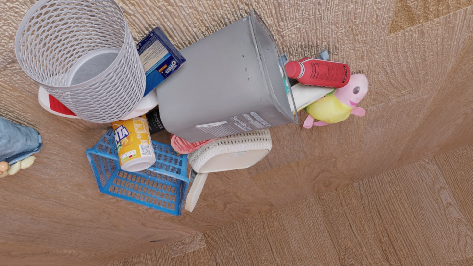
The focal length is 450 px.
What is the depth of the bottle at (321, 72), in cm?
101.0
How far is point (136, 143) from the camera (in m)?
0.977
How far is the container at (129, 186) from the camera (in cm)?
121.7
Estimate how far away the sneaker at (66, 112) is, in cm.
90.0
